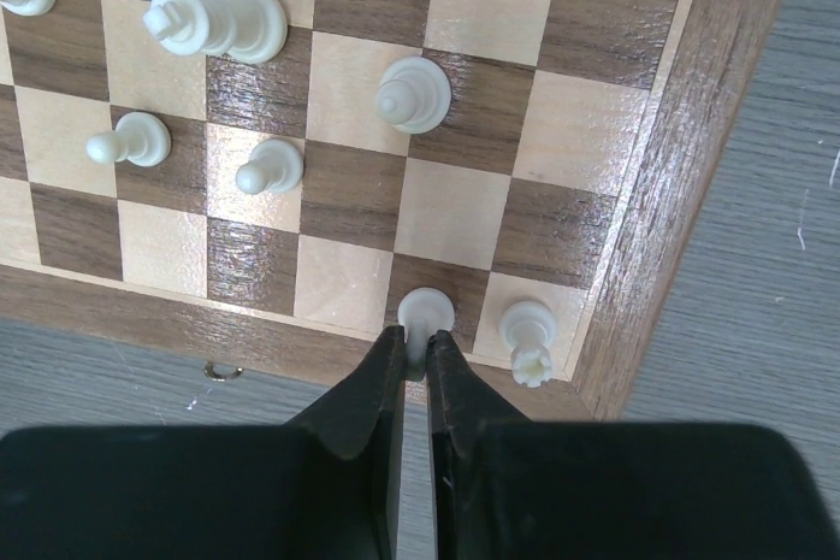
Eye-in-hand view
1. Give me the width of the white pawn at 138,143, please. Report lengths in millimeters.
21 mm
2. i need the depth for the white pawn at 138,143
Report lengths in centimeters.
14.9 cm
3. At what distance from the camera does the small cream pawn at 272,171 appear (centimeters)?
14.4 cm
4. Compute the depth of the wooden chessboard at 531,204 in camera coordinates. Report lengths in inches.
6.0 in
